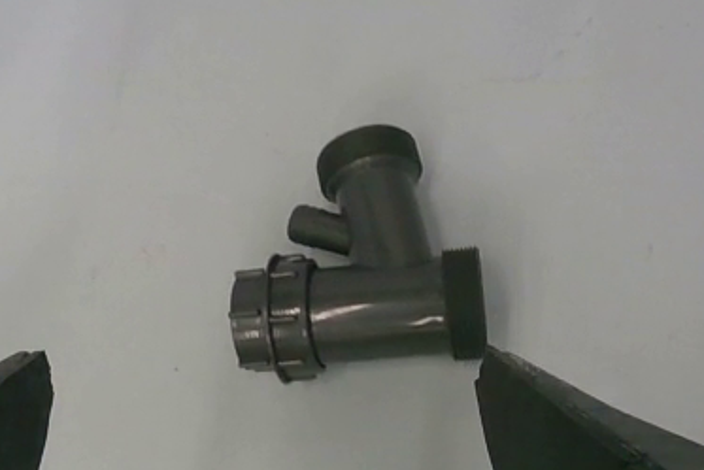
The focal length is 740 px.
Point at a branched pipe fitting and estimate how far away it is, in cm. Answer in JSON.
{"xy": [404, 301], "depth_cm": 36.2}
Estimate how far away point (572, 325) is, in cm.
38.3
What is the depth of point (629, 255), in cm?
38.6
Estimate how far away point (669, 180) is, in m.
0.393
